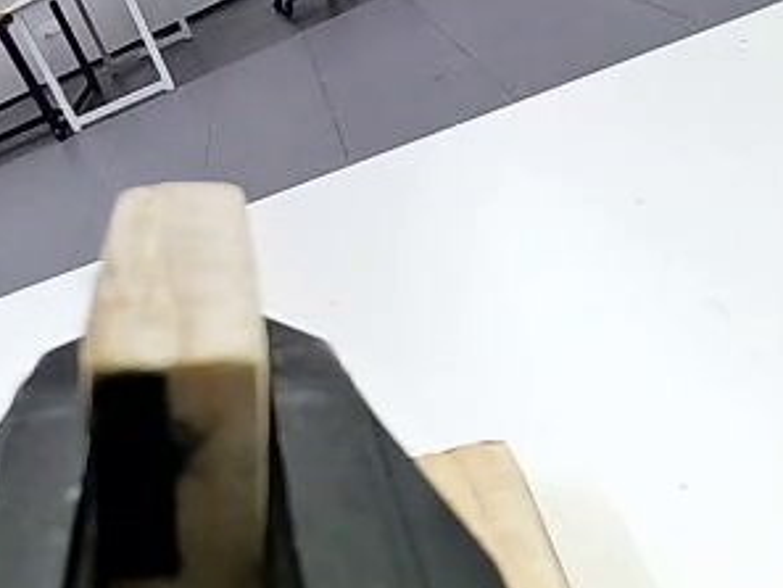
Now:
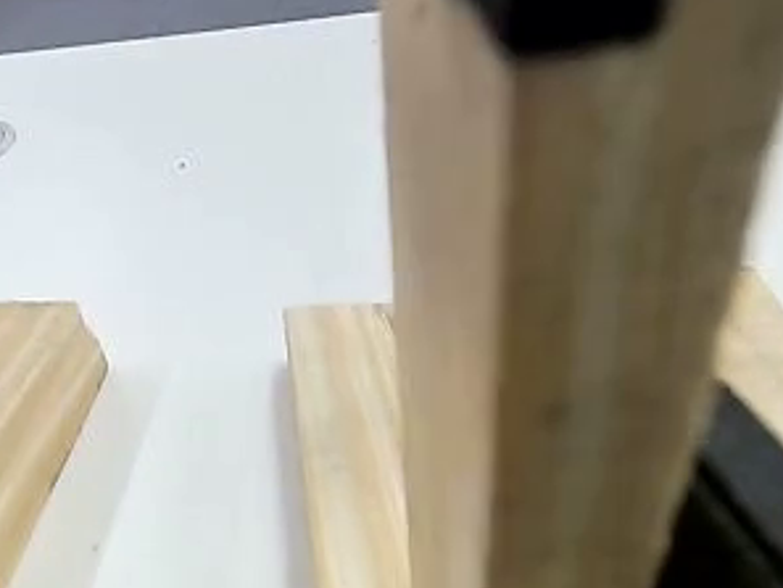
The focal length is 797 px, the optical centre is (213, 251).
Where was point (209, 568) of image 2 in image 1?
out of view
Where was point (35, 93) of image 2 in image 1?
out of view
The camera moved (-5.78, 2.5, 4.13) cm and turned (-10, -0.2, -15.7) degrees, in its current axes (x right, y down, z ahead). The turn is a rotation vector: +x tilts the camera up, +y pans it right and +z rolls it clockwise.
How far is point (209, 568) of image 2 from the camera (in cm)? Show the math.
In image 1: out of view, so can't triangulate
Depth by eye ≈ 16.7 cm
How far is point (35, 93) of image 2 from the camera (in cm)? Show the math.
In image 1: out of view, so can't triangulate
Depth by eye ≈ 41.9 cm
